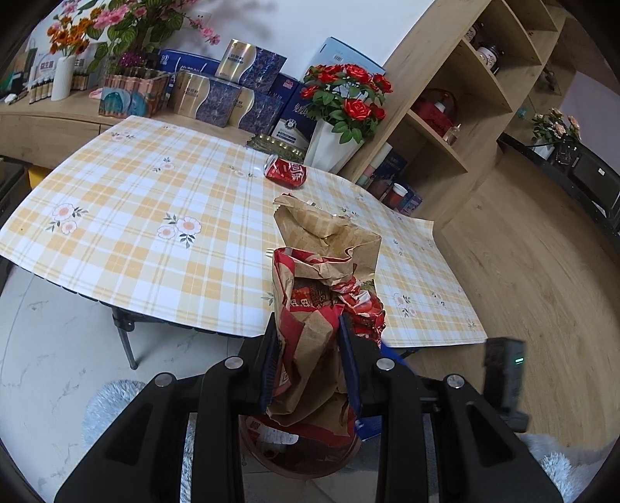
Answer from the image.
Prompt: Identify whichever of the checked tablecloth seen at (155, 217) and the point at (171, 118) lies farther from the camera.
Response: the point at (171, 118)

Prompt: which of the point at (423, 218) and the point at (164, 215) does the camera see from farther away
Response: the point at (423, 218)

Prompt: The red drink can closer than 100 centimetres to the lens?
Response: yes

